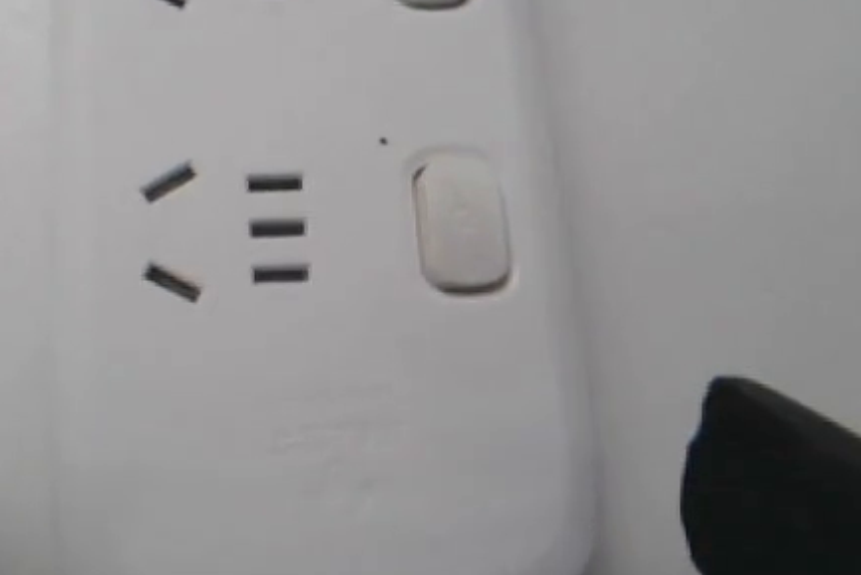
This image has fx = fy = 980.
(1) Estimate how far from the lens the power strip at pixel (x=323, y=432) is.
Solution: It's about 5 in away.
